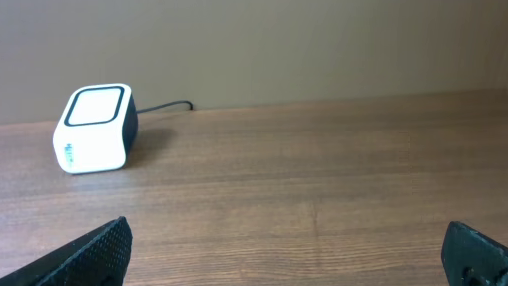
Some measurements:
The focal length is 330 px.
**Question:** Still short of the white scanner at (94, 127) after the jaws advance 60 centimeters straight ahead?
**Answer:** nope

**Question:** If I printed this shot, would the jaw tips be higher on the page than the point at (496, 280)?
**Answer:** yep

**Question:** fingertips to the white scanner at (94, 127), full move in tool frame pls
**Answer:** left: 10.3 inches, down: 4.8 inches and forward: 12.4 inches

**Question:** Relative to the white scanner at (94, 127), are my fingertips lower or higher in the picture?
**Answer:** lower

